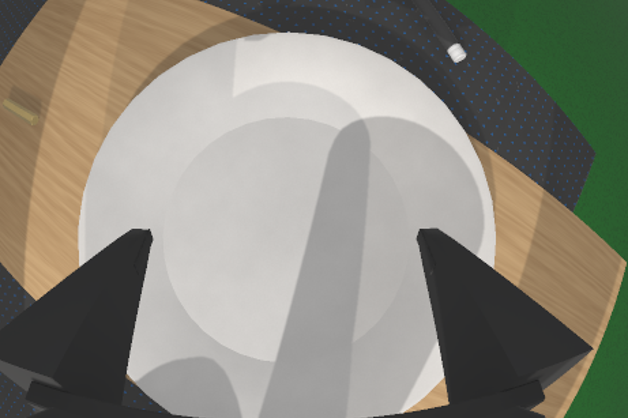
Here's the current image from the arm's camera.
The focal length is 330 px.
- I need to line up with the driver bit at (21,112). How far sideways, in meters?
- 0.20 m left
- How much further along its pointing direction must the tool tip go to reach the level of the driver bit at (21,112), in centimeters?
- 11 cm
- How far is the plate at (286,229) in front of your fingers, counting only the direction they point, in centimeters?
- 5 cm
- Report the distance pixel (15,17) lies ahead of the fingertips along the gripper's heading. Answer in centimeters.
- 20 cm
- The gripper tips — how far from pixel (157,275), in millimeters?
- 104 mm
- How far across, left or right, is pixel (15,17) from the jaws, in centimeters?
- 27 cm left
